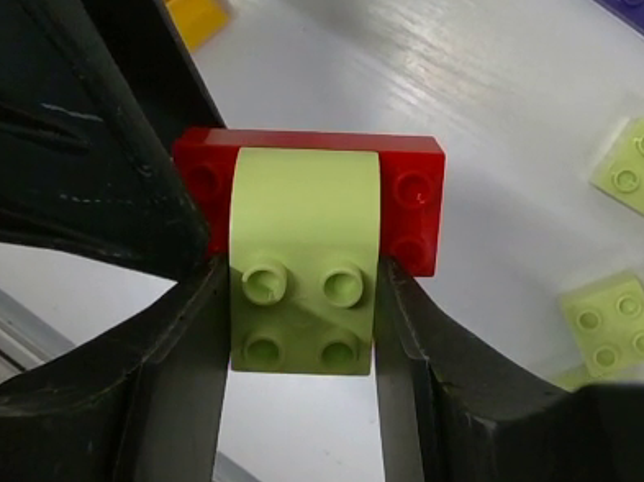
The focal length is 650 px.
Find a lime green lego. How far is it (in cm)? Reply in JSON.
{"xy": [303, 207], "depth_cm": 13.5}
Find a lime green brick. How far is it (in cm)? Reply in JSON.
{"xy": [610, 313], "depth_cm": 25.3}
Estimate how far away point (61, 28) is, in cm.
10.9
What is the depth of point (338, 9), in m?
0.289
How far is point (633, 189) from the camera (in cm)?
24.5
